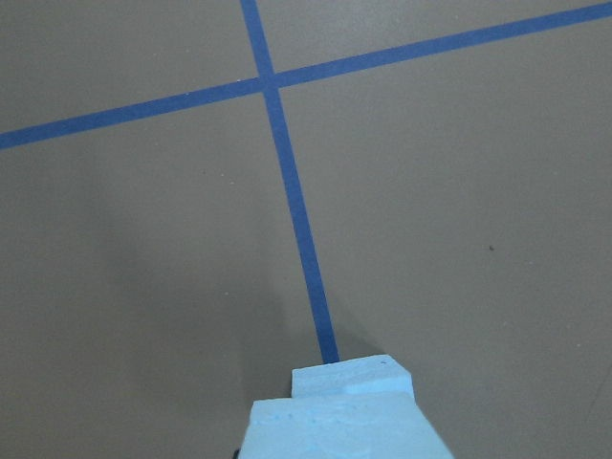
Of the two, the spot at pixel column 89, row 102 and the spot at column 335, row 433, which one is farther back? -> the spot at pixel column 89, row 102
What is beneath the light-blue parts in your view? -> A grey surface with lines
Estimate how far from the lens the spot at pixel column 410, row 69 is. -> ~28.8 cm
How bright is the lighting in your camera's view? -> The lighting is fairly dim, with soft shadows on the surface.
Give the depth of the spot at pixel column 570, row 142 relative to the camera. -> ~28.7 cm
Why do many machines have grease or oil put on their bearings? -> Lubrication reduces friction and wear between the moving parts.
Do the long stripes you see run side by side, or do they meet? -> They meet, crossing each other near the top of the view.
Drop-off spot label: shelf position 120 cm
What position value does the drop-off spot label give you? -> 120 cm
